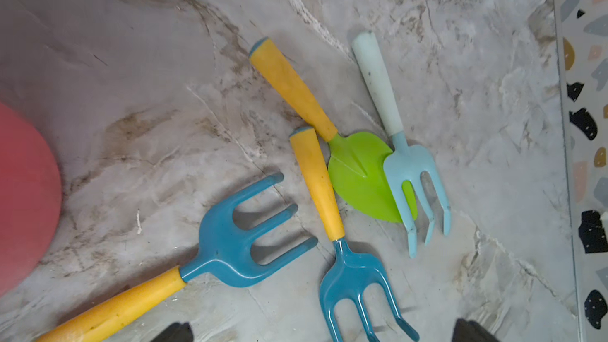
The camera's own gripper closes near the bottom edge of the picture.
Are my finger tips less than 14 cm off from the leaf-shaped spade located at (364, 184)?
A) No B) Yes

A)

